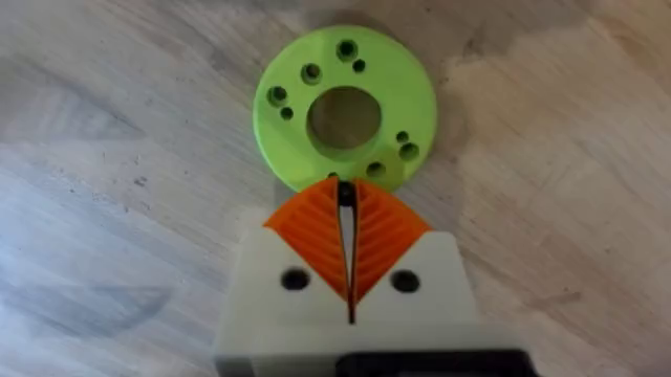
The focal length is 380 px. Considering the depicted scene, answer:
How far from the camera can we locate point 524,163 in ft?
0.714

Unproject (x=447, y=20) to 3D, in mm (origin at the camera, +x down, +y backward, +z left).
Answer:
(-79, -185, -52)

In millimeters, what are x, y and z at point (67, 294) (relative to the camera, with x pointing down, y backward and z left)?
(72, -247, 176)

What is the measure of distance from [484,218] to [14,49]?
0.263 m

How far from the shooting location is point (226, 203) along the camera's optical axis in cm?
22.2

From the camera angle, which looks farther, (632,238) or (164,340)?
(164,340)

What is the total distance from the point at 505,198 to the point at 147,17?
213 mm

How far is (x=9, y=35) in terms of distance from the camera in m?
0.181

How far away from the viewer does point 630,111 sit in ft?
0.679

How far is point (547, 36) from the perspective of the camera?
0.624 feet

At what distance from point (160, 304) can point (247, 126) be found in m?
0.139

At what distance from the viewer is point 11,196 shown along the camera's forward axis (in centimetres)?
21.6

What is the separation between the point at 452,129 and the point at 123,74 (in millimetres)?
171

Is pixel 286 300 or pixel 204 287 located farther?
pixel 204 287

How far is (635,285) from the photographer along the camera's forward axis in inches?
10.07

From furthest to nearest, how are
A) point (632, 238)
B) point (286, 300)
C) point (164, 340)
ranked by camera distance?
point (164, 340) > point (632, 238) > point (286, 300)

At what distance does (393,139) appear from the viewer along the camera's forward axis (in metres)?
0.190

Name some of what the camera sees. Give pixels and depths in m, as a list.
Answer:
- vegetable (344,105): 0.200 m
